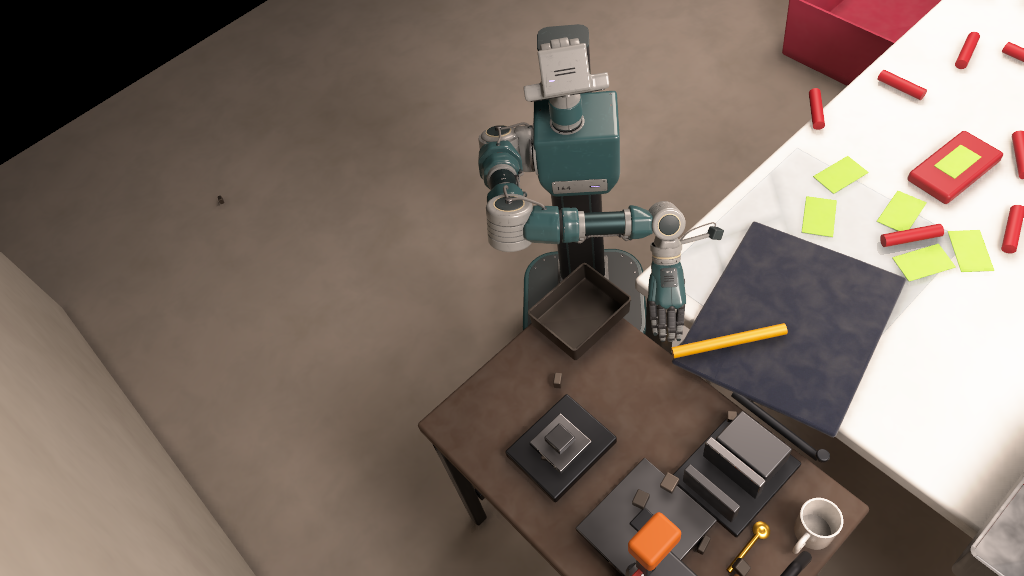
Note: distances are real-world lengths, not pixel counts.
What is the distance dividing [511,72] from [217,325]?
167.2 cm

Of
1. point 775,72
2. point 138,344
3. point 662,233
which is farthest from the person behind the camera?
point 775,72

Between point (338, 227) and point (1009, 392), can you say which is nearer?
point (1009, 392)

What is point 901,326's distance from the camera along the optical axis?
1.81 meters

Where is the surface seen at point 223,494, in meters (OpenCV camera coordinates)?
(-0.943, 0.675, 2.600)

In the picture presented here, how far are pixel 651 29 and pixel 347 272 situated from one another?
70.17 inches

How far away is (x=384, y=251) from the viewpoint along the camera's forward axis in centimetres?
308.6

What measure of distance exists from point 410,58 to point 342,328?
1469mm

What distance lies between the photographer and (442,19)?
3.85 meters

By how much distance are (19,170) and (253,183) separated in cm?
116.4

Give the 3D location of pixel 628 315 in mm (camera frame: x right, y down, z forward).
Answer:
(368, 87, 2511)

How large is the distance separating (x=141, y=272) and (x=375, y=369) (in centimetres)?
112.8

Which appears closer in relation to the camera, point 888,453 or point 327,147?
point 888,453

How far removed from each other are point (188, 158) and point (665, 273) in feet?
8.60

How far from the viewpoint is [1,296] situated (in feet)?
7.27

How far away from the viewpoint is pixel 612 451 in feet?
5.85

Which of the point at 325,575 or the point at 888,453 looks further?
the point at 325,575

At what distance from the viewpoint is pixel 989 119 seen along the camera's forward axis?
2120mm

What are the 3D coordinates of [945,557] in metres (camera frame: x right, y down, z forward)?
(1.214, 0.755, 2.226)

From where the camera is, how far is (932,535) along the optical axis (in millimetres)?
2262

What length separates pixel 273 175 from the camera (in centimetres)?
339.3

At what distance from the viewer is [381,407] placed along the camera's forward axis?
8.883ft

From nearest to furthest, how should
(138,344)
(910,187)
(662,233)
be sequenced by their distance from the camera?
(662,233) → (910,187) → (138,344)
